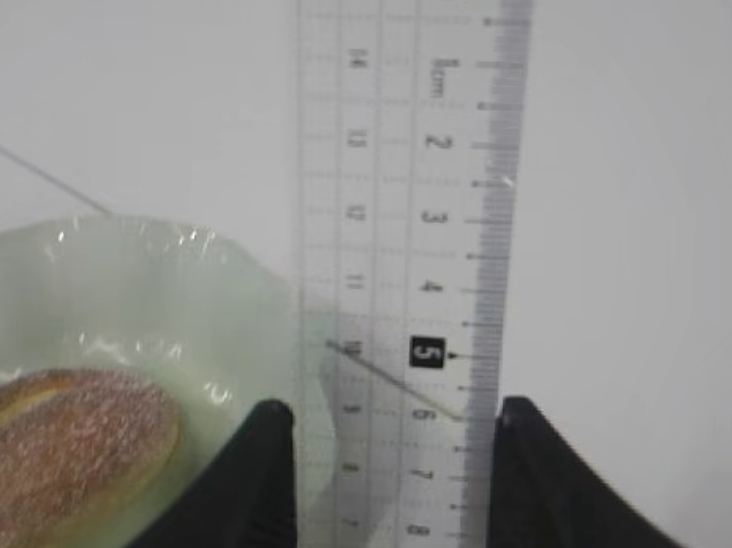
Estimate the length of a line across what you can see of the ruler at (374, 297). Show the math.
Physical size ≈ 2.9 cm
Endpoints: (301, 297), (505, 299)
Size in the image = √((505 - 301)² + (299 - 297)²) = 204 px
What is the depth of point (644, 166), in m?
0.545
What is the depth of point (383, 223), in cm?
10.7
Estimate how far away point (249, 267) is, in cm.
38.8
